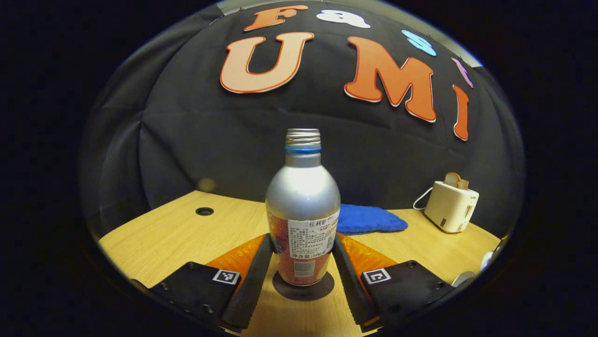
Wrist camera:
### Who's closer to the camera, point x=202, y=108 or point x=178, y=219?
point x=178, y=219

### how far past point x=279, y=183 is point x=412, y=154, depth-wise
Report lengths in inches. Digits only.
10.5

### Pick the farther one: point x=388, y=207 or point x=416, y=142.
point x=388, y=207

